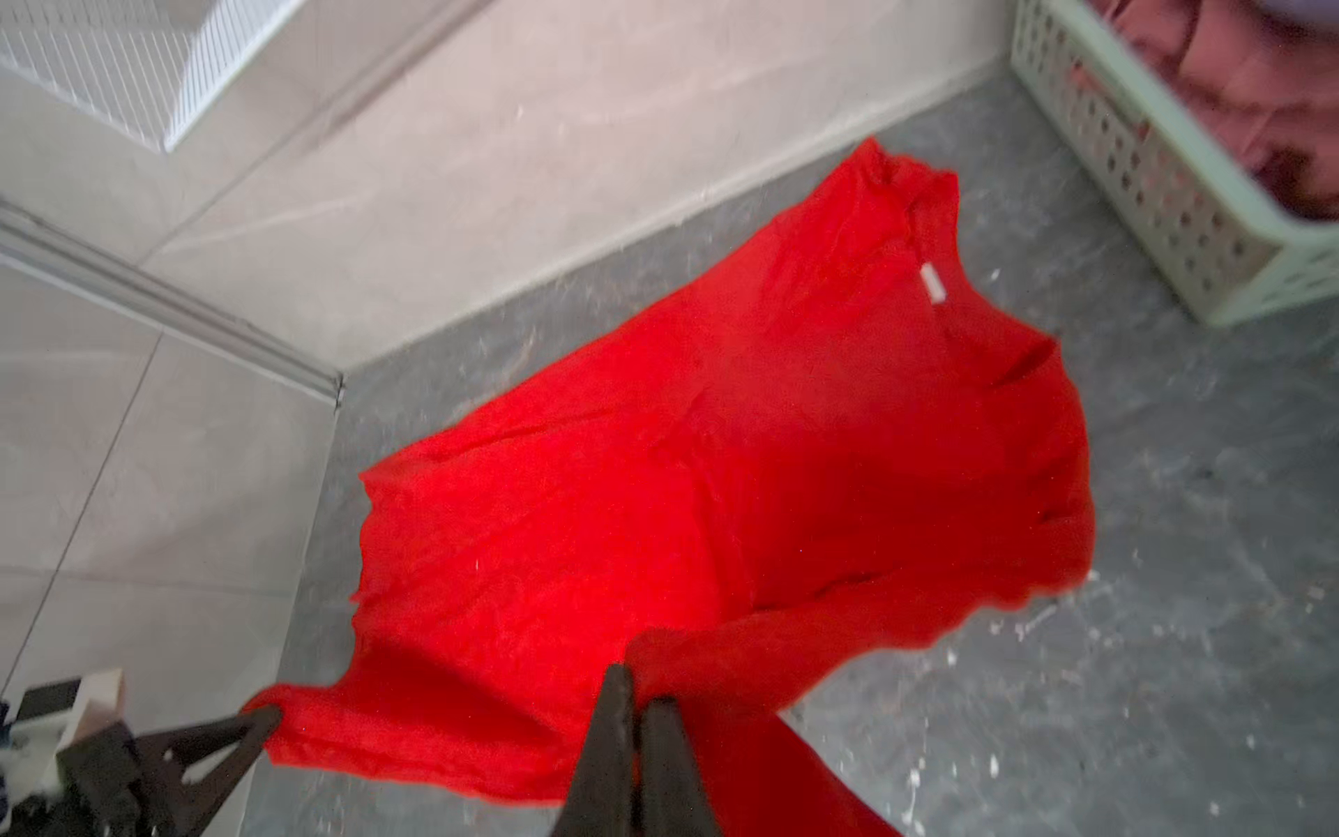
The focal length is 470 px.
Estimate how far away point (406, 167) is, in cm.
43.8
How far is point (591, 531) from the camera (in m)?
0.385
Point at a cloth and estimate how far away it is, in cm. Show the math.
Location: (755, 495)
Endpoints: (431, 782), (1061, 367)
Size in the image = sqrt((1061 - 431)^2 + (782 - 367)^2) = 754 px
Actual size: about 48.5 cm
Depth = focal length * actual size / size in the image = 470 * 48.5 / 754 = 30.2 cm
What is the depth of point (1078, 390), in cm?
26.8
